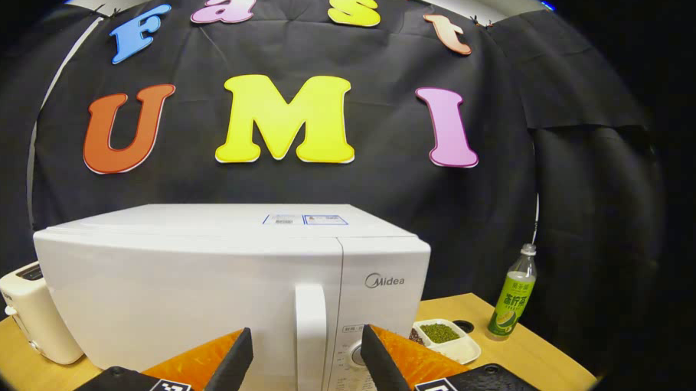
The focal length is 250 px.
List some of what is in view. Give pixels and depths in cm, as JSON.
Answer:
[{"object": "shut white microwave oven", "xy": [236, 299], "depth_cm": 14.4}]

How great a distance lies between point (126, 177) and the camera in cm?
43.4

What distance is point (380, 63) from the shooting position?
646 mm

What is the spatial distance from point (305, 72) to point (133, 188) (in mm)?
570

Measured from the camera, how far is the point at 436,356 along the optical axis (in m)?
0.094

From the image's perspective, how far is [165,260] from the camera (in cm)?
13.0

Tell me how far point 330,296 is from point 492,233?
2.380ft

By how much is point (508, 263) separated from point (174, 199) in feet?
3.501

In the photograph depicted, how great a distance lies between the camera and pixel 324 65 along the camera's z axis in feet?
1.978

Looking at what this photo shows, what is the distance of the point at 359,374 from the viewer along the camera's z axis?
0.573ft

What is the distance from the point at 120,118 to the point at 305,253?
716mm

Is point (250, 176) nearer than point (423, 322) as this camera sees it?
No

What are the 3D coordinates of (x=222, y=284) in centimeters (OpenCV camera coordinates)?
(-8.5, 6.8, 14.1)

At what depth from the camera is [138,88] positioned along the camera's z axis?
444 mm

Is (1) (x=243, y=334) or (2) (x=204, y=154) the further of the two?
(2) (x=204, y=154)

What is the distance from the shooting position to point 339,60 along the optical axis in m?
0.615

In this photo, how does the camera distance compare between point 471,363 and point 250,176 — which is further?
point 250,176

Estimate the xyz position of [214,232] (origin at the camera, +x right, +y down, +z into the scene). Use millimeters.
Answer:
(-100, 30, 162)
